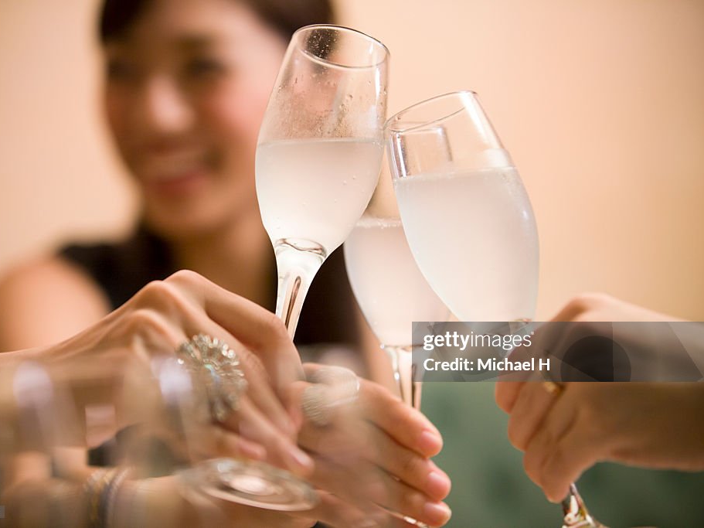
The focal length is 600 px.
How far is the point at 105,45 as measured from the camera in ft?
4.84

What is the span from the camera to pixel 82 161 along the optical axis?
1.48 m

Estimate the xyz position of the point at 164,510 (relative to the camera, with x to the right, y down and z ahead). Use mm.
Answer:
(-72, 95, 227)

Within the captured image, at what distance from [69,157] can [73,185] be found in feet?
0.24

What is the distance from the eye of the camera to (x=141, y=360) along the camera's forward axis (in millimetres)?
251

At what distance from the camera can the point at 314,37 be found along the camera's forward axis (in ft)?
1.33

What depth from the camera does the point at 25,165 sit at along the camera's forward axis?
1.47 m

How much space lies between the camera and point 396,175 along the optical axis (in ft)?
1.40

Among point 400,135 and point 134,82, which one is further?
point 134,82

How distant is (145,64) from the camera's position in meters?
1.38

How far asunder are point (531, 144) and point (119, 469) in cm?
137

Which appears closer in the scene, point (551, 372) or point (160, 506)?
point (160, 506)

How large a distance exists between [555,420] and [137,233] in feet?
4.34

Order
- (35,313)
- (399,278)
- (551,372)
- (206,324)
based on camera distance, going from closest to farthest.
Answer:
(206,324) → (551,372) → (399,278) → (35,313)

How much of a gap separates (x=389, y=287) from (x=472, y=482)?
82 cm

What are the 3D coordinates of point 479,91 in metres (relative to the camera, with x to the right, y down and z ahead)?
(0.31, -0.42, 1.45)

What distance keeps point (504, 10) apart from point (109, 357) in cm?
142

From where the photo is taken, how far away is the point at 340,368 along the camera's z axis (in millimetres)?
221

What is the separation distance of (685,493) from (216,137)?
1.18 meters

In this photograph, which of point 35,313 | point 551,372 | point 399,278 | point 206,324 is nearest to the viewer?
point 206,324

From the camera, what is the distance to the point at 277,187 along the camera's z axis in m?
0.39

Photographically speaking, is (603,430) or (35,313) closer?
(603,430)

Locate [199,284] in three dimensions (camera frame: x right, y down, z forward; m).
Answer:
(-0.09, 0.01, 0.34)
